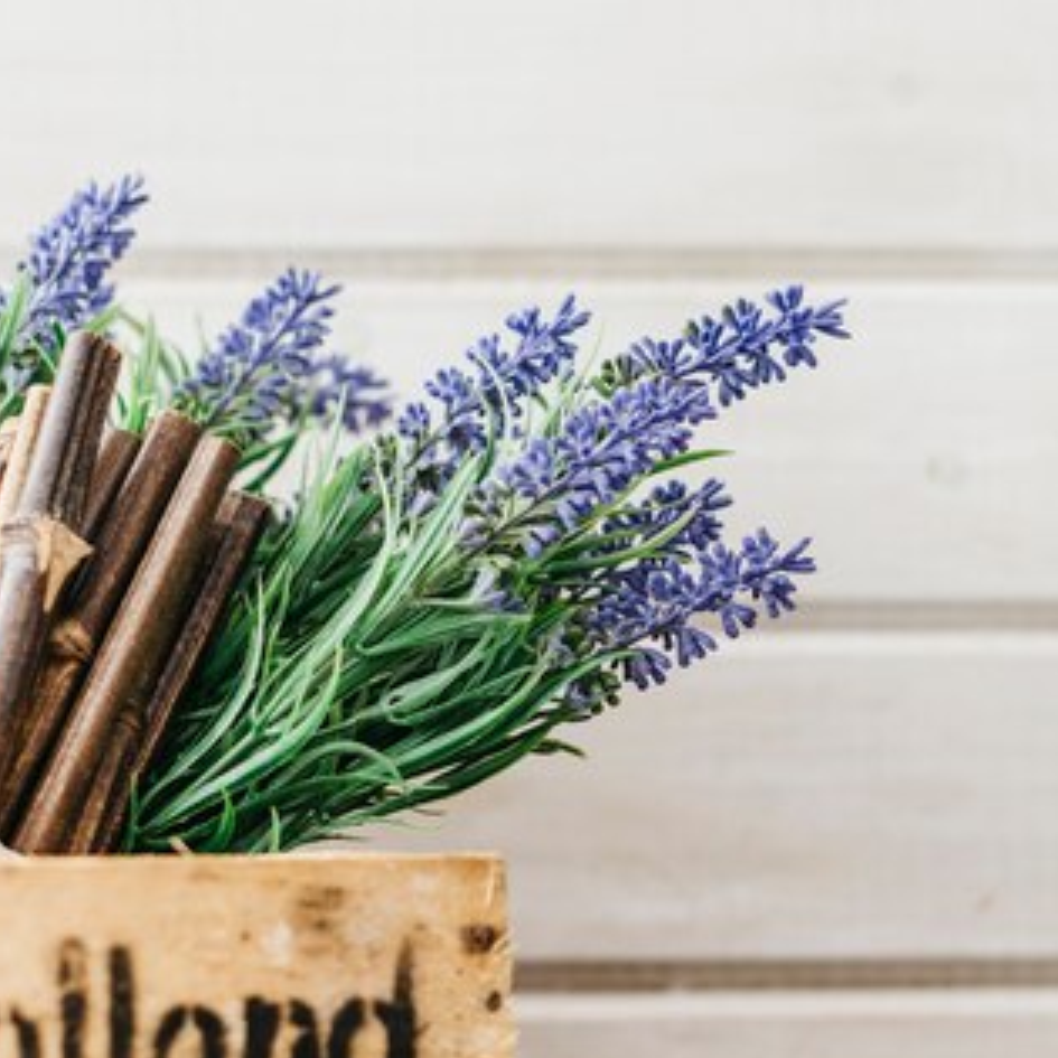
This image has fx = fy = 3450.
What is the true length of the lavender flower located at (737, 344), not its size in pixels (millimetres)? About 65 mm, I think.
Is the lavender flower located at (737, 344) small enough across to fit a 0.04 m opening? Yes
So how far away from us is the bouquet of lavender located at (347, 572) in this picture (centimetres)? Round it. I'd estimate 94 cm.
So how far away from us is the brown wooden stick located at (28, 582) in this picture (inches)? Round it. 34 in or so.
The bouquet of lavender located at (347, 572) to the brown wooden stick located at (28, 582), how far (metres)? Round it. Straight line: 0.10 m.
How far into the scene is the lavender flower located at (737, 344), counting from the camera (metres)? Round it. Close to 0.93 m.
